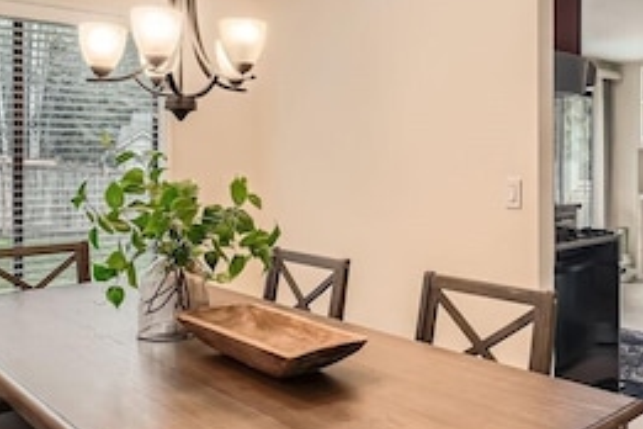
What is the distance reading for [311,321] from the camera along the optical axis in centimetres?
207

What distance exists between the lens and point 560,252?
11.3 feet

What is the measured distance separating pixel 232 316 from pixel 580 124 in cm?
622

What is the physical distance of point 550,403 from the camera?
1.59 metres

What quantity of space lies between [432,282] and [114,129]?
2.26m

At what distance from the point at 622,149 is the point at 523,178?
18.9ft

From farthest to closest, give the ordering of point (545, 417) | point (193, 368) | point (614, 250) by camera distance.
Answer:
point (614, 250), point (193, 368), point (545, 417)

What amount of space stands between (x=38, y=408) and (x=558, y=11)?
123 inches

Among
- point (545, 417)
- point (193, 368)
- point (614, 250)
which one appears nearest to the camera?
point (545, 417)

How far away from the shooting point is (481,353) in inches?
86.8

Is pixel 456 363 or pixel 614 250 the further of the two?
pixel 614 250

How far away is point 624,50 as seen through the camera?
23.7 feet

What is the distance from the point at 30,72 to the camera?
3.55 meters

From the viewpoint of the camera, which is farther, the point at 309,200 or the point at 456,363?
the point at 309,200

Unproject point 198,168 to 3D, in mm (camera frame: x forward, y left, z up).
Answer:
(4145, 709, 275)

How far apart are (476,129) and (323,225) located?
1.16m

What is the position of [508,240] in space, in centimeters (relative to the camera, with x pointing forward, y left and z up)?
(301, -79, -10)

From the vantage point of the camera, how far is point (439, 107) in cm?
326

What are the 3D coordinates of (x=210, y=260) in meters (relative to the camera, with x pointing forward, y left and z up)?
(2.08, 0.32, -0.13)

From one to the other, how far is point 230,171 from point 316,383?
2.70 metres

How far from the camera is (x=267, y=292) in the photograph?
9.45 ft

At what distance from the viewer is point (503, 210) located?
119 inches
